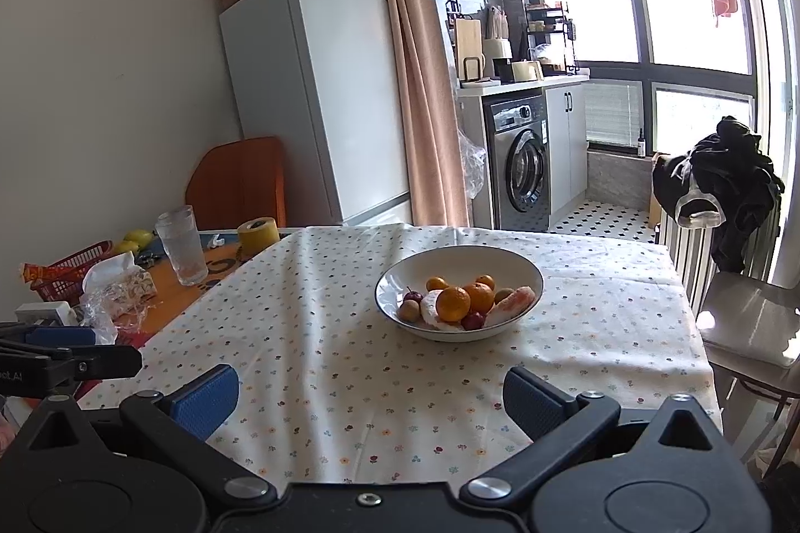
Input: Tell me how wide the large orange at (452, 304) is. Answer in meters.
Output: 0.037
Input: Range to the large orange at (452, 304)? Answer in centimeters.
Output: 44.2
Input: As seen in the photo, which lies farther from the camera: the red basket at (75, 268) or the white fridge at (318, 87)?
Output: white fridge
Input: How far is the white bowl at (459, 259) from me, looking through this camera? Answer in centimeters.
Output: 57.0
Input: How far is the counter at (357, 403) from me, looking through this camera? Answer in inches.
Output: 15.6
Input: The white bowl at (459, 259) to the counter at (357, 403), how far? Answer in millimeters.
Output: 267
